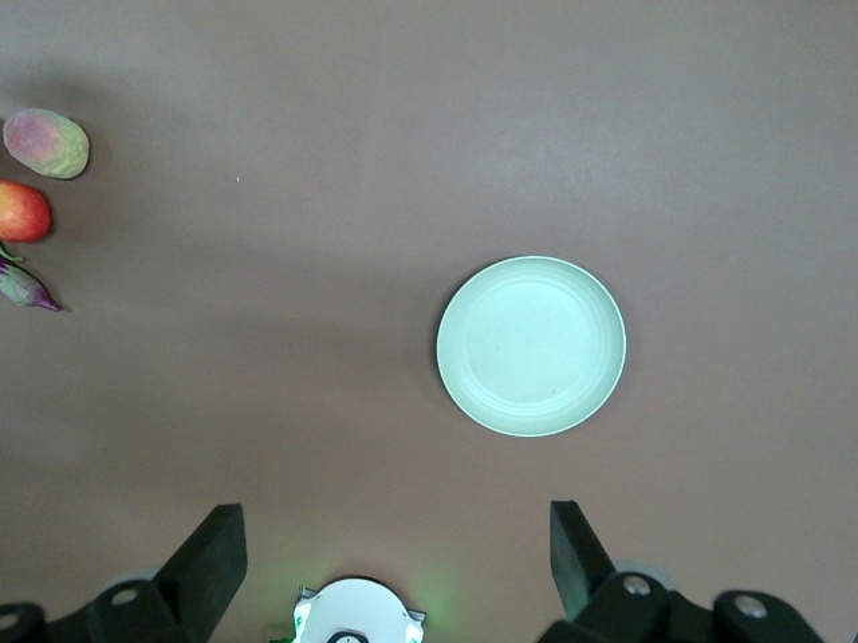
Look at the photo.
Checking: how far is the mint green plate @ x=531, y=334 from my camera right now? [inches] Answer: 24.7 inches
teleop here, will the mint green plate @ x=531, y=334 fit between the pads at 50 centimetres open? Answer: yes
